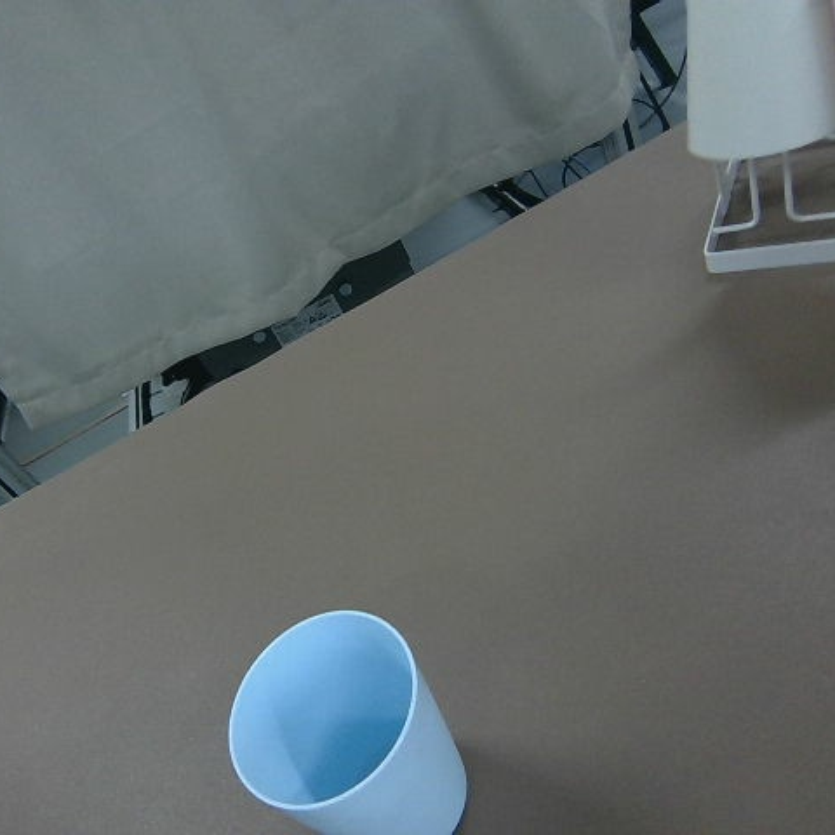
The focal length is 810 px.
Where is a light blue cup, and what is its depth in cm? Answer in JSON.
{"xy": [340, 738], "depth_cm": 34.9}
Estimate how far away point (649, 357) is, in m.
0.45
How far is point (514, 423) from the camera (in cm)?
46.8
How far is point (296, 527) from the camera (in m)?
0.49
